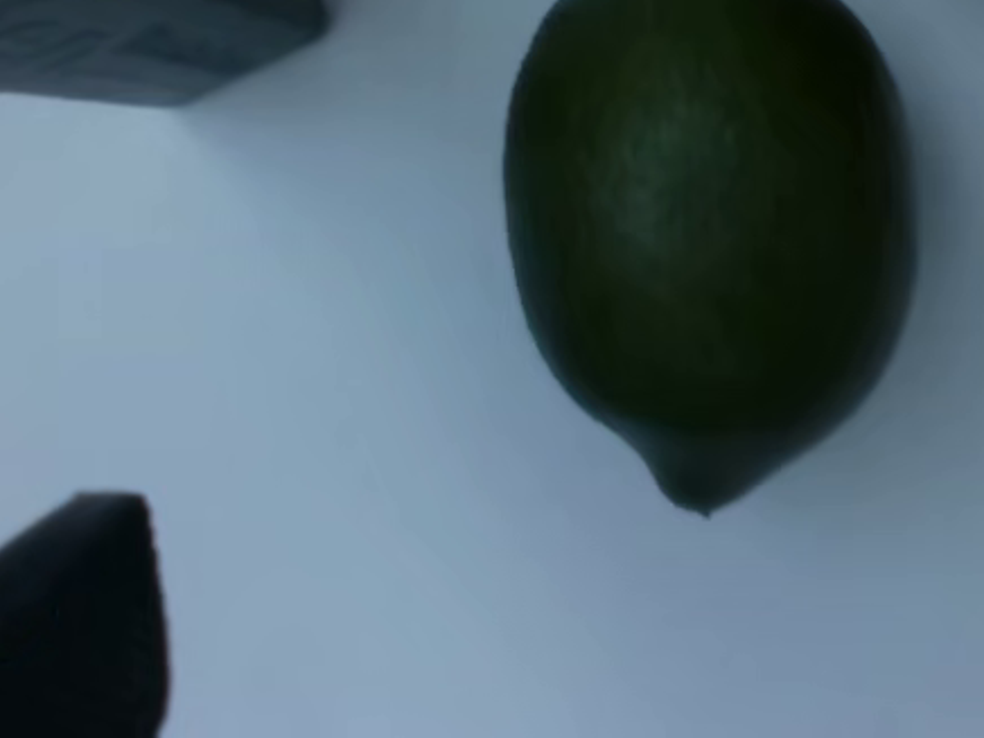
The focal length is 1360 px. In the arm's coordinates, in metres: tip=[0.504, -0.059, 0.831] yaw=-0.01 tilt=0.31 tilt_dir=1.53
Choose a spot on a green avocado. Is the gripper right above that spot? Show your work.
Green avocado: at (705, 211)
Going straight down, the gripper lands at: (666, 402)
Offset right in the image ≈ 0.005 m
Offset up in the image ≈ 0.025 m
Image right, in the arm's axes = (cos(yaw), sin(yaw)) = (cos(-0.01), sin(-0.01)) = (1.000, -0.010)
Image up, in the arm's axes = (-sin(yaw), cos(yaw)) = (0.010, 1.000)
Move = offset right × image right + offset up × image up = 0.005 × (1.000, -0.010) + 0.025 × (0.010, 1.000) = (0.005, 0.025) m
Target = tip + move = (0.504, -0.059) + (0.005, 0.025) = (0.509, -0.034) m
Length of the move = √(0.005² + 0.025²) = 0.025 m
Lined up (within 0.02 m)? 0.025 ≥ 0.02, so no
